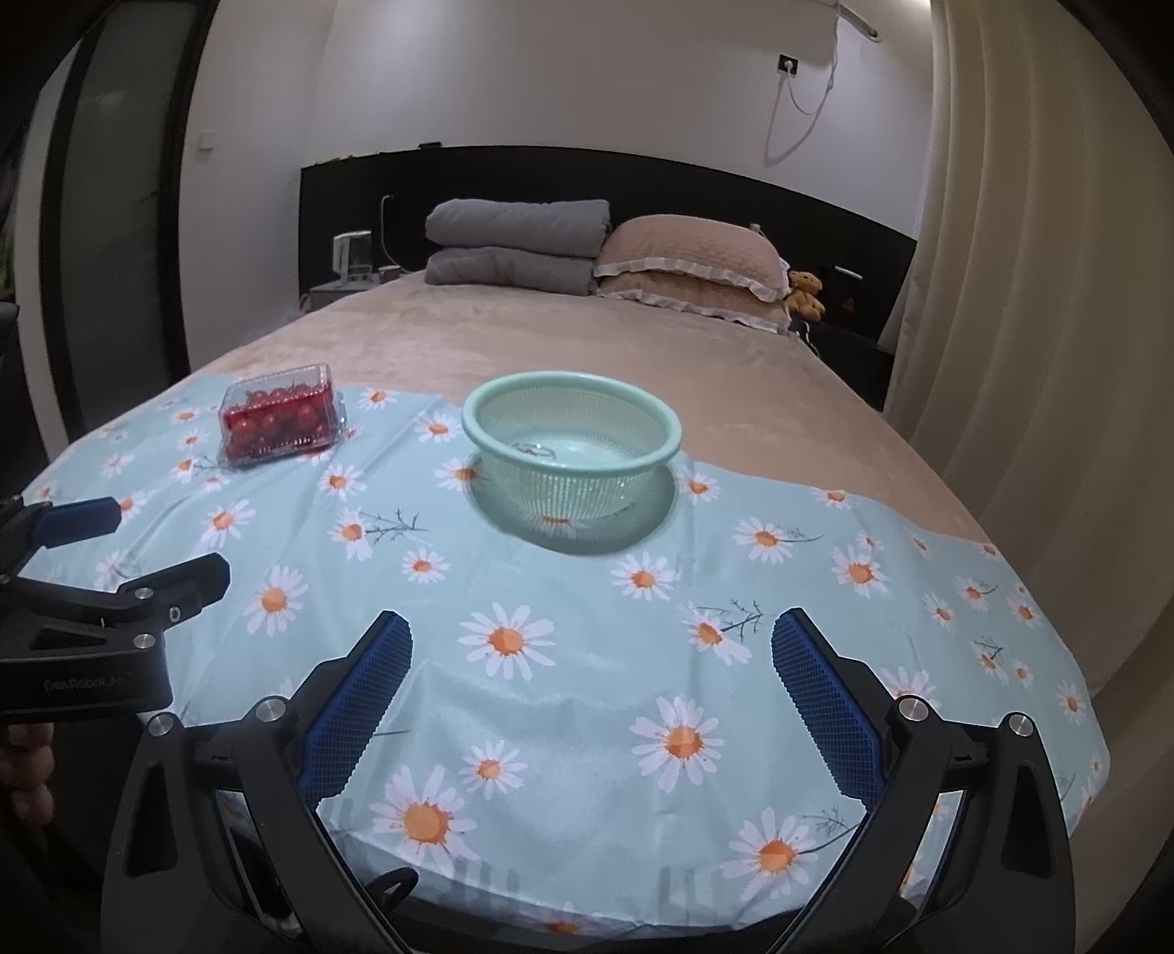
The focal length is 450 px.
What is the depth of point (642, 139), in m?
1.460
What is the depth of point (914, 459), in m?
0.676
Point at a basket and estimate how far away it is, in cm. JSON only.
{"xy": [573, 412], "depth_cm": 51.8}
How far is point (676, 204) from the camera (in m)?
1.541
